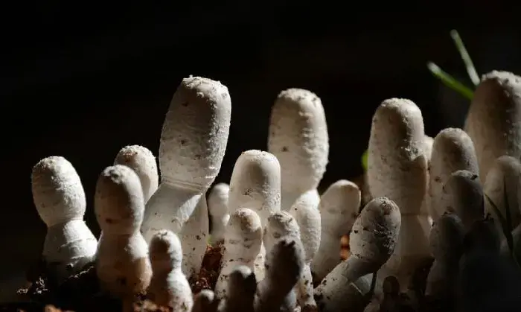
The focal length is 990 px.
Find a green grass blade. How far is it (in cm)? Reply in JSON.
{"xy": [465, 57], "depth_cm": 45.8}
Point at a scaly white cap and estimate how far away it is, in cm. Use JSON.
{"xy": [299, 141], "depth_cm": 35.5}
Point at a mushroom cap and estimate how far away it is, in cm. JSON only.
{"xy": [398, 155], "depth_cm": 34.5}
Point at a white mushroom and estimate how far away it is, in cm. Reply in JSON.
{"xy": [189, 164], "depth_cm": 32.3}
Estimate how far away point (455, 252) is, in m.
0.316
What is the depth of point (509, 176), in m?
0.348
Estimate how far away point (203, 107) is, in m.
0.318
